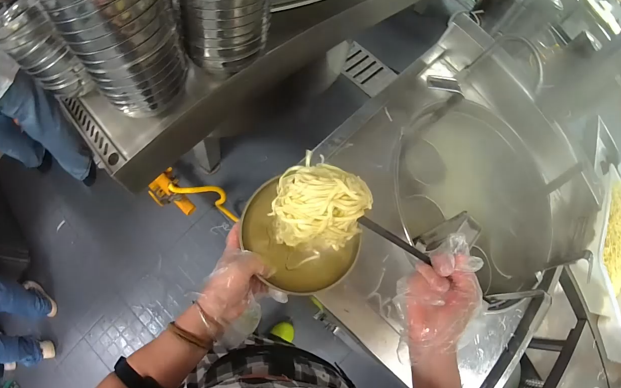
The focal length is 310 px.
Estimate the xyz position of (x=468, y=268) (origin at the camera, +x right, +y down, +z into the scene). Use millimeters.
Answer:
(164, 71, 281)

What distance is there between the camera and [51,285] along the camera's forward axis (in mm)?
1008

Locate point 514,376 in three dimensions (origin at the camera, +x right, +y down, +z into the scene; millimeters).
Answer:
(1021, 816, 1060)

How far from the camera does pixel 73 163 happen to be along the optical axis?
1047mm

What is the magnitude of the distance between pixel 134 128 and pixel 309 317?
3.518ft

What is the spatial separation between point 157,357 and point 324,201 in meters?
0.248

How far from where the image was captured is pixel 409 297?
30.6cm

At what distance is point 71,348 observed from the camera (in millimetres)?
911

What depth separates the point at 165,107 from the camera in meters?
0.483

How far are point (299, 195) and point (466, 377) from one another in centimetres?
62.0

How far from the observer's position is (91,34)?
276 millimetres

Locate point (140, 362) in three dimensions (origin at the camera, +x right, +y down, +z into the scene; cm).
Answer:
(-18.9, 18.5, 27.1)

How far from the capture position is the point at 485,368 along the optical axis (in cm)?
57.1

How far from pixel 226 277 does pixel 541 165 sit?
0.852 m

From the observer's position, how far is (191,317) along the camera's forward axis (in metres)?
0.318

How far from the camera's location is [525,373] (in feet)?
4.294
